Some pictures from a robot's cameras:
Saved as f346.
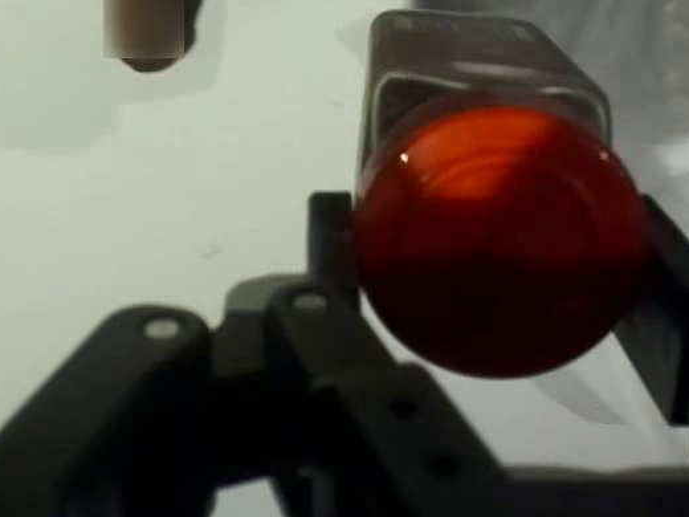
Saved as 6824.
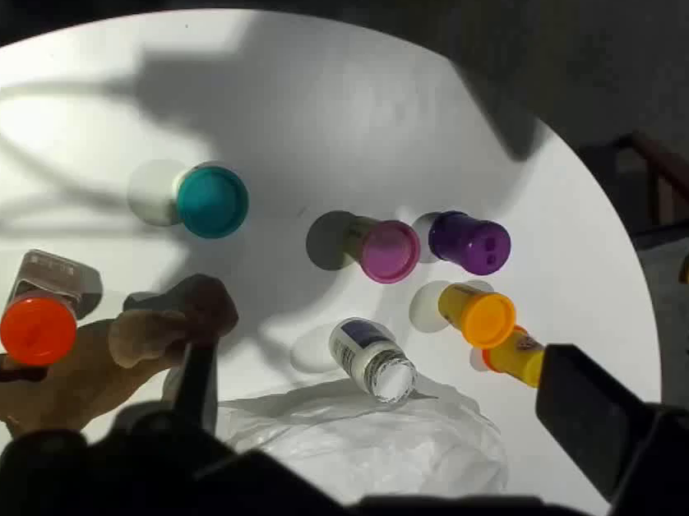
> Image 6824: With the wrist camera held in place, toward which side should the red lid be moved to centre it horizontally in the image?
right
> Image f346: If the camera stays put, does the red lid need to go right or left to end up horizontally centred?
left
